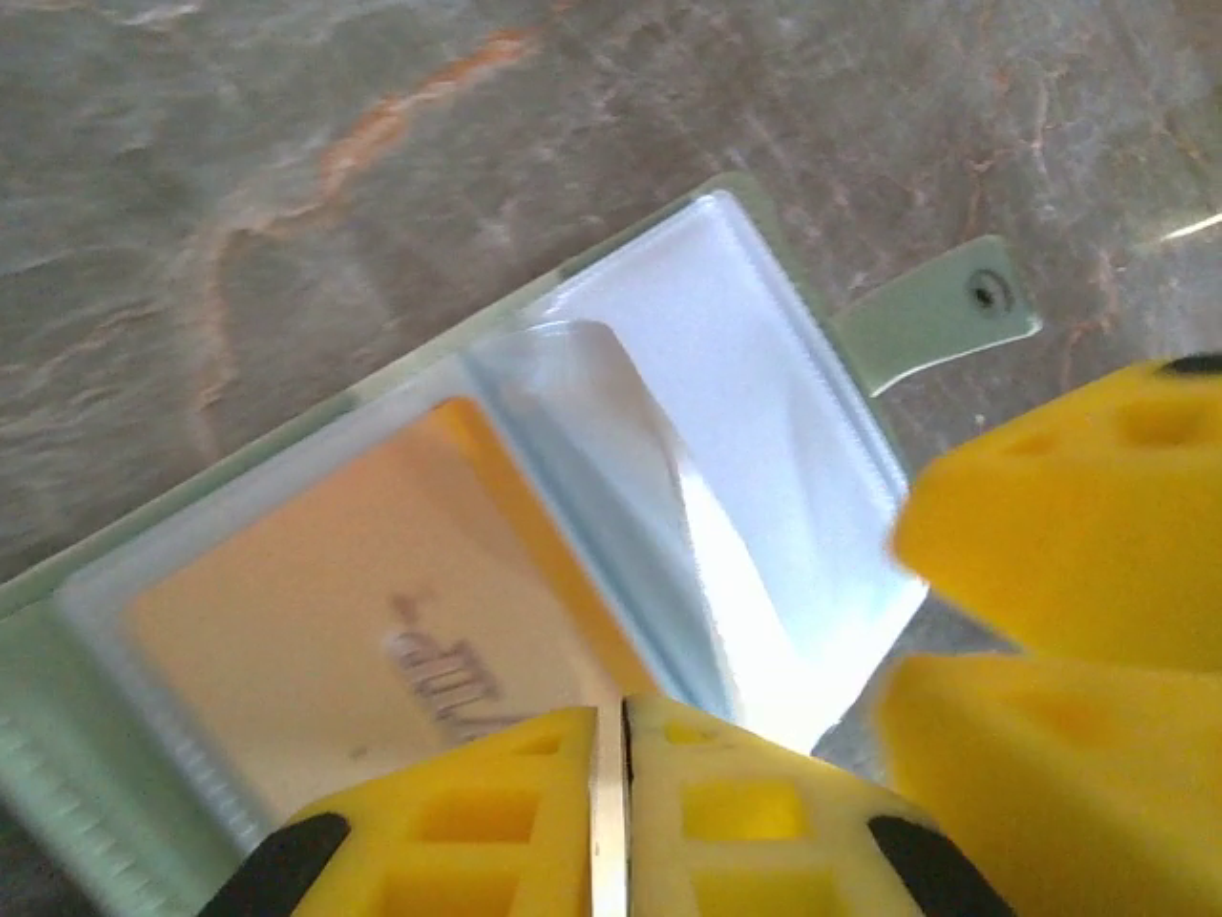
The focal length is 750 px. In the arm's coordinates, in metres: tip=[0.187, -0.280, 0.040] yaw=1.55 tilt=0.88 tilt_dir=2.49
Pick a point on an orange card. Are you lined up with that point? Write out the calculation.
Orange card: at (325, 612)
Where the gripper would land if lowered straight down: (611, 738)
Gap right in the picture ≈ -0.029 m
Gap up in the picture ≈ 0.016 m
Picture right, in the arm's axes = (cos(yaw), sin(yaw)) = (cos(1.55), sin(1.55)) = (0.021, 1.000)
Picture up, in the arm's axes = (-sin(yaw), cos(yaw)) = (-1.000, 0.021)
Move = gap right × picture right + gap up × picture up = -0.029 × (0.021, 1.000) + 0.016 × (-1.000, 0.021) = (-0.017, -0.029) m
Target = tip + move = (0.187, -0.280) + (-0.017, -0.029) = (0.170, -0.309) m
Length of the move = √((-0.017)² + (-0.029)²) = 0.034 m
Lined up (within 0.02 m)? 0.034 ≥ 0.02, so no
